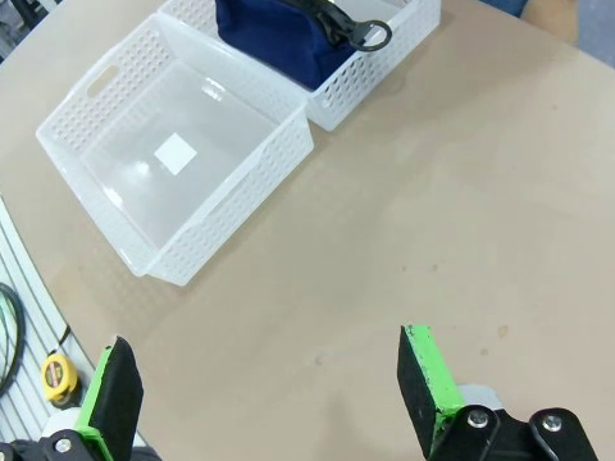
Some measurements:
**Question:** Of the spot at pixel (31, 187) and the yellow tape measure at (58, 377), which one is farther from the camera?
**Answer:** The spot at pixel (31, 187)

**Question:** Of the spot at pixel (340, 217) and the spot at pixel (381, 419), which one is farther from the camera?
**Answer:** The spot at pixel (340, 217)

**Question:** Of the spot at pixel (520, 341) and the spot at pixel (595, 67), which one is farther from the camera?
**Answer:** The spot at pixel (595, 67)

**Question:** What's the length of the vector from the spot at pixel (579, 250) to the yellow tape measure at (58, 377)? Roughly is fine.
**Answer:** 582 millimeters

**Question:** What depth would a depth sensor at the camera report for the spot at pixel (347, 346)? Roughly is fine.
**Answer:** 389 millimeters

**Question:** How far back from the lens is the spot at pixel (579, 250)? Roughly is fine.
**Answer:** 354 millimeters

